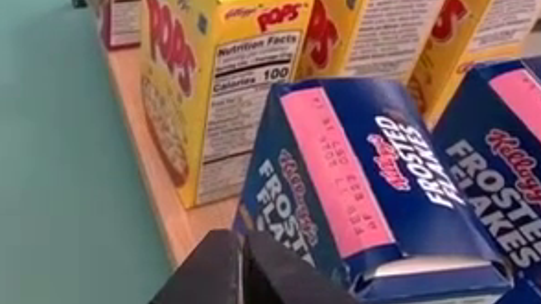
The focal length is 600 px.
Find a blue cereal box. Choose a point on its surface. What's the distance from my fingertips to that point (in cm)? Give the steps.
Where the fingertips would meet: pixel (252, 262), depth ≈ 10.9 cm
Blue cereal box: pixel (350, 192), depth ≈ 14.6 cm
Ahead = object depth - fingertip depth = 14.6 - 10.9 = 3.7 cm
Right of the fingertips ≈ 2.8 cm
Down from the fingertips ≈ -1.1 cm
Distance = √(ahead² + right² + down²) = √(3.7² + 2.8² + (-1.1)²) = 4.8 cm
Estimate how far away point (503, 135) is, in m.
0.180
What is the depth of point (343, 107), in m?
0.165
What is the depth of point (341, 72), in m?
0.259
